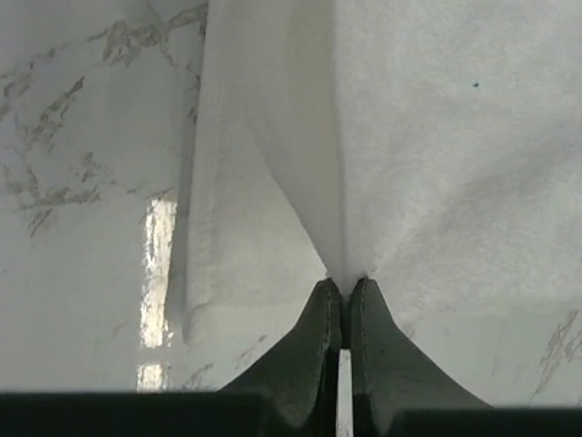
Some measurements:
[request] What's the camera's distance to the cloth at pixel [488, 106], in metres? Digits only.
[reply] 0.275
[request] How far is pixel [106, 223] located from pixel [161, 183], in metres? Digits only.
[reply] 0.024
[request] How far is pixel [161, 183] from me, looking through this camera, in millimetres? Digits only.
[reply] 214
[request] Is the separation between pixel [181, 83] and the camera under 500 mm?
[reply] yes
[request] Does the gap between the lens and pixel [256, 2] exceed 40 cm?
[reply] no
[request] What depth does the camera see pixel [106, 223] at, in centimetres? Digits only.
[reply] 20.7
